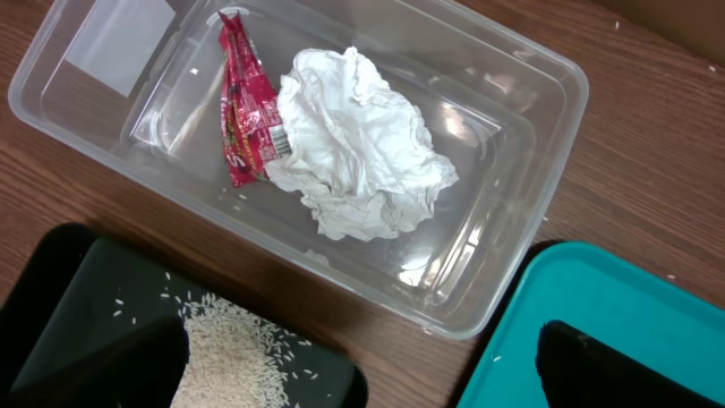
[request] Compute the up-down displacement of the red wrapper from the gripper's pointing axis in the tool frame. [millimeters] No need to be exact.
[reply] 15 mm up
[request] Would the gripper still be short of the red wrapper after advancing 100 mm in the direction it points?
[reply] yes
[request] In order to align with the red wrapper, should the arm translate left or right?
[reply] left
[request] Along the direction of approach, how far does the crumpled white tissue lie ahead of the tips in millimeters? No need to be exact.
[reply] 214 mm
